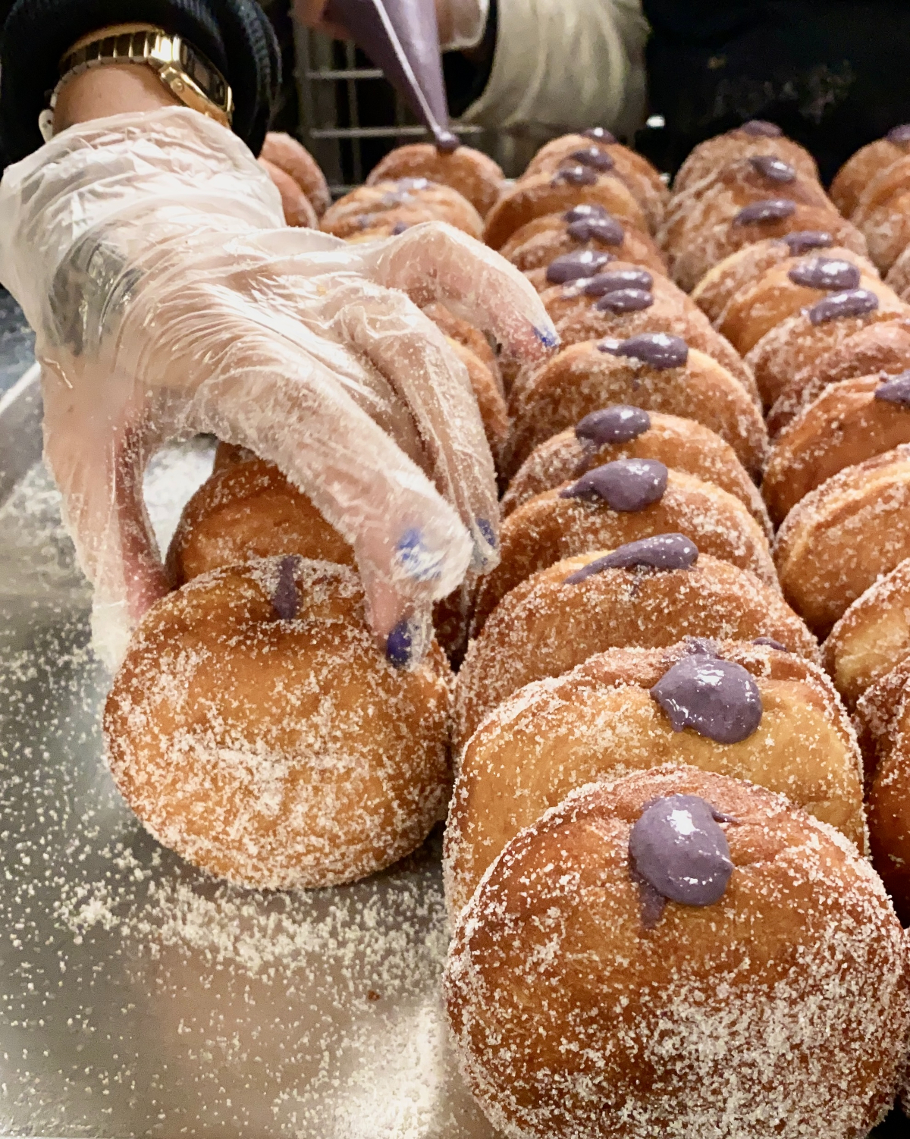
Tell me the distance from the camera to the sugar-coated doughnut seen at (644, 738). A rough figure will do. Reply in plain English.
About 38 centimeters.
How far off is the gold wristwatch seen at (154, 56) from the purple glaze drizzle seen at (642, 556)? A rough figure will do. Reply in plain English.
Around 27 centimeters.
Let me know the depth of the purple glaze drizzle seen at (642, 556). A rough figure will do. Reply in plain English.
Depth: 43 centimeters.
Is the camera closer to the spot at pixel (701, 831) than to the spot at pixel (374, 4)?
yes
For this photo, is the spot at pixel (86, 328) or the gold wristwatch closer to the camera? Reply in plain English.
It's the spot at pixel (86, 328).
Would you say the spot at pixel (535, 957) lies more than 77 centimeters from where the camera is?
no
